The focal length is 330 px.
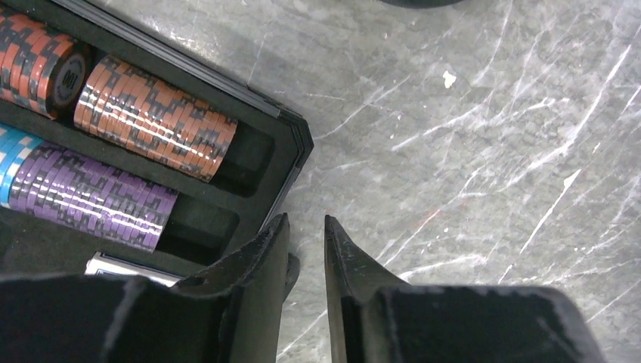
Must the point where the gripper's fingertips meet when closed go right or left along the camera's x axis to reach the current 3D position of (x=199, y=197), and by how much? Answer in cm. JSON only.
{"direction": "left", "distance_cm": 6.3}

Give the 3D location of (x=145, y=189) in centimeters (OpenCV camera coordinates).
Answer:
(-9.3, 0.3, 17.3)

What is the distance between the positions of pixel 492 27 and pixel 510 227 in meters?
0.189

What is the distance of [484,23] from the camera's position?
0.243 m

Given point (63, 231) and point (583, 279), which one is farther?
point (583, 279)

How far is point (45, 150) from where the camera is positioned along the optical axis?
0.513 feet

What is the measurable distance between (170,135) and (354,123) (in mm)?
136

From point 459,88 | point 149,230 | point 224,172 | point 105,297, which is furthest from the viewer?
point 459,88

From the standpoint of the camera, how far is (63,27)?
148mm

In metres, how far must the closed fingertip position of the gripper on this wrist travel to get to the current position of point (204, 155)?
0.063

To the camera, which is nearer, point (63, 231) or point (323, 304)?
point (63, 231)

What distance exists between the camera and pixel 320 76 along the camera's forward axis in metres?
0.231

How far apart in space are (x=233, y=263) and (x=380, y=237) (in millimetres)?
220

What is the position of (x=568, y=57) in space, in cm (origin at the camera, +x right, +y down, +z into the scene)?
(20.7, -10.6, 26.9)

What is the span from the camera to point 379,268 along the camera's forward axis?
86 millimetres

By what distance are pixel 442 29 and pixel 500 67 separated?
2.44 inches

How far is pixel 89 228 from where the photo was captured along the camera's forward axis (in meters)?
0.165

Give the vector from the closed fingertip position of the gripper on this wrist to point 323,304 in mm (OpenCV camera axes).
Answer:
(9, 96, 156)

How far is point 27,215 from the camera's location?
17.1cm

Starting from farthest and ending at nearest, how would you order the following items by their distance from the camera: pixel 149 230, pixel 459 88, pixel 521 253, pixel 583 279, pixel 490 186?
1. pixel 583 279
2. pixel 521 253
3. pixel 490 186
4. pixel 459 88
5. pixel 149 230

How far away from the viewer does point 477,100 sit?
265 millimetres

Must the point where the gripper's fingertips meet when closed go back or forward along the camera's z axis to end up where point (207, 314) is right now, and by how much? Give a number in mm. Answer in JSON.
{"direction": "back", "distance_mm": 103}

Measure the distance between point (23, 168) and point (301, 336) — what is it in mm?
255

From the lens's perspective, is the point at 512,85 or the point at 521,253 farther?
the point at 521,253

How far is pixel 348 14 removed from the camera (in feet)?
0.723

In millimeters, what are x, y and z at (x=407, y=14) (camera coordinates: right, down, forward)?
(62, -119, 229)

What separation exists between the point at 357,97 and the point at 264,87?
0.225 ft
